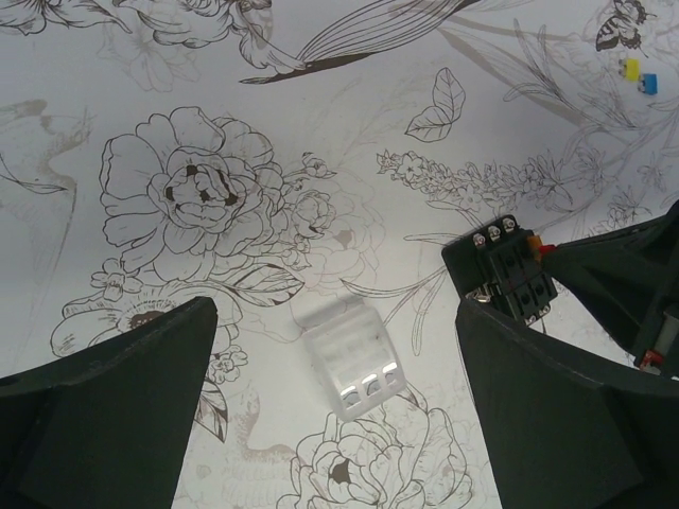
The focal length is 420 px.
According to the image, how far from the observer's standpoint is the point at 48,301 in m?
0.22

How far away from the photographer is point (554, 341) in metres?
0.10

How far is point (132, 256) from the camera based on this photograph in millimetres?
236

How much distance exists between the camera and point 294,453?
0.26 metres

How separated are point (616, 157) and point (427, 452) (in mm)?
304

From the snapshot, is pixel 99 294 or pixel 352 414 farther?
pixel 352 414

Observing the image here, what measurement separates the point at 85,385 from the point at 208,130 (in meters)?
0.21

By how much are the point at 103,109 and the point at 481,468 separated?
34.7 centimetres

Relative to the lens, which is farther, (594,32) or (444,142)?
(594,32)

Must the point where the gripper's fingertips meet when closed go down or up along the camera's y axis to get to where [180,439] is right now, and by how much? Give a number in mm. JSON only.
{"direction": "down", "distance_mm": 34}

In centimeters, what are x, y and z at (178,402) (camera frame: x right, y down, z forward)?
(-4.5, 4.1, 11.6)

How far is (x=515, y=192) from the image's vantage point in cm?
32.9

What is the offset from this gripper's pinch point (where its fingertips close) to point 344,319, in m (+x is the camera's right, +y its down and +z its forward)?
(0.009, 0.023, 0.117)

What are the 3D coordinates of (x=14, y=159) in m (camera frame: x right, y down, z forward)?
(-0.174, -0.052, 0.220)

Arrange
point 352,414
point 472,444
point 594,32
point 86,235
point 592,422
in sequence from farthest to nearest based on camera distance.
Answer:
point 594,32
point 472,444
point 352,414
point 86,235
point 592,422

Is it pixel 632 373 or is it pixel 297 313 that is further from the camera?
pixel 297 313

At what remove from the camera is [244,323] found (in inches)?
10.03

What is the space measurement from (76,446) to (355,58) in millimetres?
282

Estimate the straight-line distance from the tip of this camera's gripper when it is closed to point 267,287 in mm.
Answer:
118

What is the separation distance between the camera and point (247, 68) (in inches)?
10.38

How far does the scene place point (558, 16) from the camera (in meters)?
0.35

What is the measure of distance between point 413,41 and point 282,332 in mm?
229

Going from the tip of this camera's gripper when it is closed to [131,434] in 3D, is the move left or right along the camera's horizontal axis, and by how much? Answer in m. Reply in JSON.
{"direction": "left", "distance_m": 0.040}

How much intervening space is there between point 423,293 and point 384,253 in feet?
0.14

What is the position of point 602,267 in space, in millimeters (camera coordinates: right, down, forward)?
(151, 7, 237)

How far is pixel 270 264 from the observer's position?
0.26m

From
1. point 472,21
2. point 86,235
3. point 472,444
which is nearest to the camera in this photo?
point 86,235
